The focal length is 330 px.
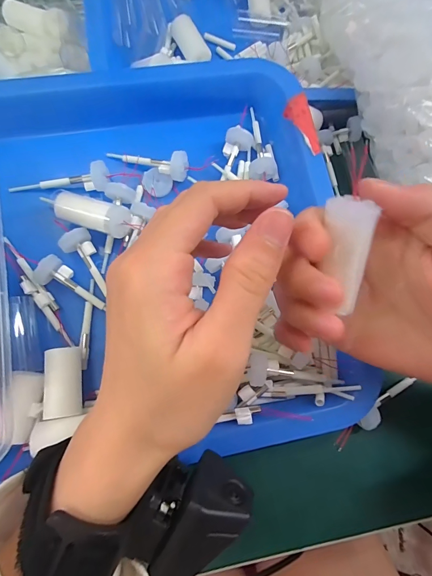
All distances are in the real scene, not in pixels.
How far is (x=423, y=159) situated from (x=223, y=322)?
21.5 centimetres

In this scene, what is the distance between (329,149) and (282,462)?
0.829 feet

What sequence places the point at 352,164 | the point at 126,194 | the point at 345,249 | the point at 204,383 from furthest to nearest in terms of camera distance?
the point at 352,164, the point at 126,194, the point at 345,249, the point at 204,383

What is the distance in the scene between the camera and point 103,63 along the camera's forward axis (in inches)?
9.84

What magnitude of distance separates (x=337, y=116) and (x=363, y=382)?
0.24 metres

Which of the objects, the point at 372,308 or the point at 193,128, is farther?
the point at 193,128

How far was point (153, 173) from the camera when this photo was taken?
0.24 metres

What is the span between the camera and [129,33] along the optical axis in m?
0.29

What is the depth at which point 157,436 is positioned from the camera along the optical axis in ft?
0.41

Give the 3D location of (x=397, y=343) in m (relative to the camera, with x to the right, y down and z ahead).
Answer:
(0.089, 0.027, 0.162)

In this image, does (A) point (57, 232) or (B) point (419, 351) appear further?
(A) point (57, 232)

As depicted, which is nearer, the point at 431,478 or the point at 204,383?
the point at 204,383

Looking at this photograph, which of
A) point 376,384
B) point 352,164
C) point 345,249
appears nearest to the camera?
point 345,249

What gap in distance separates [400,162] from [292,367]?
17.3cm

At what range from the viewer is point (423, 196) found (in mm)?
130

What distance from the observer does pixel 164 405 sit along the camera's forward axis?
11.6cm

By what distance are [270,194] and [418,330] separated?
9.4cm

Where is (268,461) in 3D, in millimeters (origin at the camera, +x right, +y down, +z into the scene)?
(33, 109, 207)

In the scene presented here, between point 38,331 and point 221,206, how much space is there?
15.9 centimetres

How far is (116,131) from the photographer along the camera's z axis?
0.28 meters

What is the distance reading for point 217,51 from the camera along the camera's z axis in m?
0.30

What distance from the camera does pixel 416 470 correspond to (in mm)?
207

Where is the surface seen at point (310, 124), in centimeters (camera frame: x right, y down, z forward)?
(6.8, -11.7, 23.7)
